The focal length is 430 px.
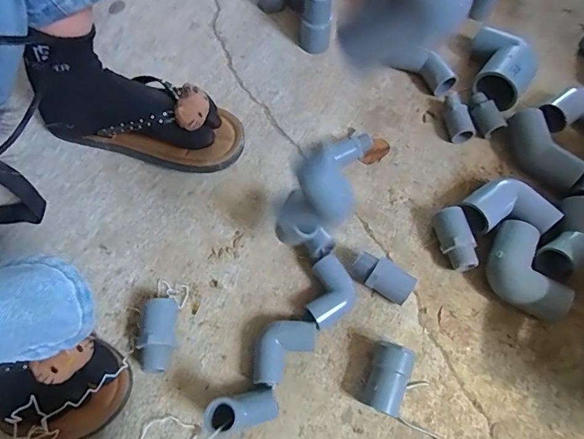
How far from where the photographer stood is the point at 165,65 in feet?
1.87

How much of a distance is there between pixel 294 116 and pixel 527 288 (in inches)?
12.73

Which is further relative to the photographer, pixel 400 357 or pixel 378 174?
pixel 378 174

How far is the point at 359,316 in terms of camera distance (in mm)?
437

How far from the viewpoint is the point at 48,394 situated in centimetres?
36.8

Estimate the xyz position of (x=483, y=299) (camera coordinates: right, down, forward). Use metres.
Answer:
(0.201, 0.084, 0.451)

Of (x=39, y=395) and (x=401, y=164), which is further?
(x=401, y=164)

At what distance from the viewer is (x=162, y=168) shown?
50.5cm

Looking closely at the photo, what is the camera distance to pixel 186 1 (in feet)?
2.05

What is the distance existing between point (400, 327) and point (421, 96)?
11.90 inches

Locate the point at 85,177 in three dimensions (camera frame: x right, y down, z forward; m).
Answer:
(-0.239, -0.049, 0.500)

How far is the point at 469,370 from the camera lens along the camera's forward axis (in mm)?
419

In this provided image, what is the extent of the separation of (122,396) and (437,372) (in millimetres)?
295

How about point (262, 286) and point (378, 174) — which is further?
point (378, 174)

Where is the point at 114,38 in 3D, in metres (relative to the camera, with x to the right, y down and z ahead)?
(-0.247, -0.251, 0.600)

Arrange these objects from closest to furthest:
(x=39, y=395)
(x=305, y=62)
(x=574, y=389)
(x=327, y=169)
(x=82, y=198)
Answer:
1. (x=327, y=169)
2. (x=39, y=395)
3. (x=574, y=389)
4. (x=82, y=198)
5. (x=305, y=62)

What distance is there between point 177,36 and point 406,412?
54.1 cm

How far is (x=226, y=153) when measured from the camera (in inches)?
18.36

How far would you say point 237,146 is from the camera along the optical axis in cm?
47.1

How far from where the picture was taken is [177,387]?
1.330ft

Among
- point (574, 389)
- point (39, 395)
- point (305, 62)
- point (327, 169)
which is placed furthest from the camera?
point (305, 62)

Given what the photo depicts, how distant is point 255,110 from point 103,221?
0.737 ft

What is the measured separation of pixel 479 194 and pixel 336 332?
21.9cm
